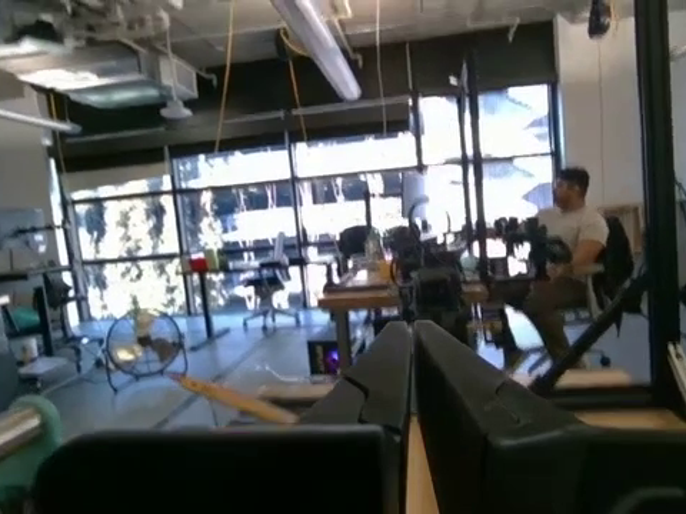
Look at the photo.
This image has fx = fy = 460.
**If I'm looking through this camera, how far away is pixel column 169, row 226?**
The camera is 16.3 ft from pixel column 169, row 226.

**Is the camera more than 20 ft away from pixel column 6, row 344?**
No.

**So how far away from us is pixel column 136, row 127 in this picture?**
Depth: 16.6 ft.

**20 ft: is pixel column 5, row 380 farther than that from the camera?**
No.

**From this vantage point, how far off is pixel column 578, row 49?**
About 13.0 ft from the camera.

